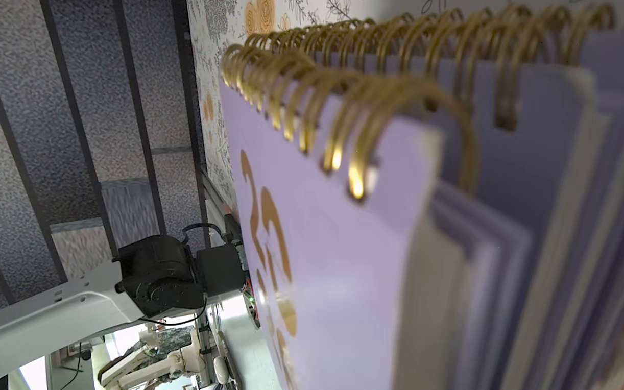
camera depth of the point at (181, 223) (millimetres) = 772
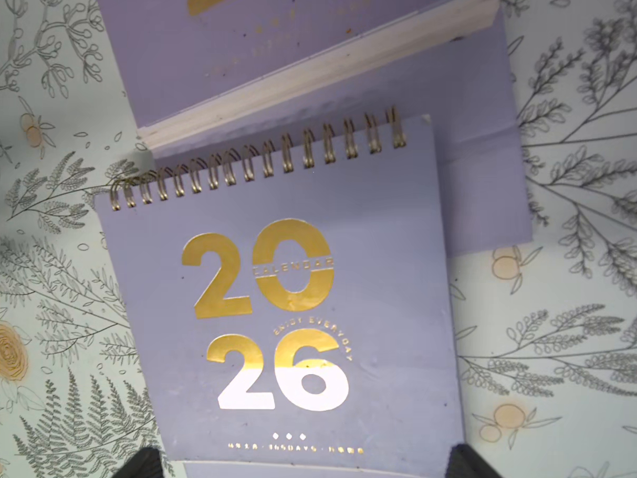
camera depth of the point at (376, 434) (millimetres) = 148
